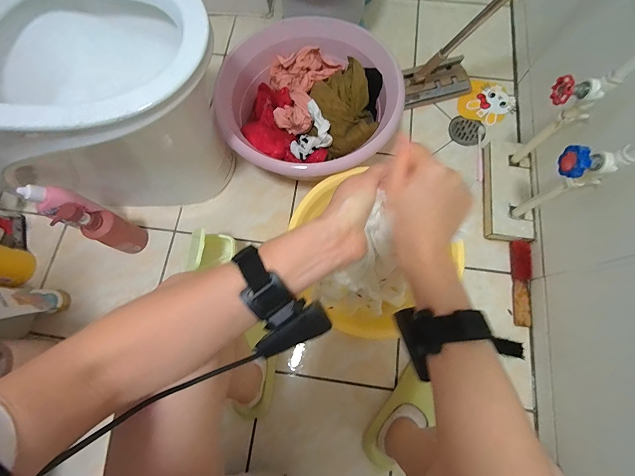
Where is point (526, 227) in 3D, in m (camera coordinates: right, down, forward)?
(0.530, -0.028, 0.768)

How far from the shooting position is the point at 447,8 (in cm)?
108.2

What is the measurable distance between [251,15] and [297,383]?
46.39 inches

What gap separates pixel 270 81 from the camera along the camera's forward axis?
888 millimetres

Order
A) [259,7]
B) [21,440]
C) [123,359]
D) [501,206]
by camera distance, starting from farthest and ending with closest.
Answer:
[259,7] > [501,206] > [123,359] > [21,440]

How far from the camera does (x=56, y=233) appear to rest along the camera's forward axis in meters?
0.825

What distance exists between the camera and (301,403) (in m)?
0.694

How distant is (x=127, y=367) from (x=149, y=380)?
23mm

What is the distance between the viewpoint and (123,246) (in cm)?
76.5

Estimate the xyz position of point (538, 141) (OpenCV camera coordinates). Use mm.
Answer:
(529, -231, 725)

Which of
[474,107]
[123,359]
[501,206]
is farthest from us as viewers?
[474,107]

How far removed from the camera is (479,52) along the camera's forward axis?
1032mm

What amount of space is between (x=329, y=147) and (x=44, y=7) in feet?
2.059

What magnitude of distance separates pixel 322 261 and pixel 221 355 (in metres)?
0.148

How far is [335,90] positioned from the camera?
74.1 cm

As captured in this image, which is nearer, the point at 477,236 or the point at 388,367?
the point at 388,367

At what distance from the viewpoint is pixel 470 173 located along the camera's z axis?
85.4 centimetres

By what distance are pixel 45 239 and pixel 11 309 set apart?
24.3 centimetres

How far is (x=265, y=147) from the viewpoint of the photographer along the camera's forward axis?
2.523 ft

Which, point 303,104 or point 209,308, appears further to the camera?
point 303,104

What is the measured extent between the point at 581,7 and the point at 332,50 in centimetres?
58.6

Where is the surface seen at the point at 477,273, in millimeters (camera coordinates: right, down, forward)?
(410, 90, 779)

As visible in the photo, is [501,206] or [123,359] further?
[501,206]
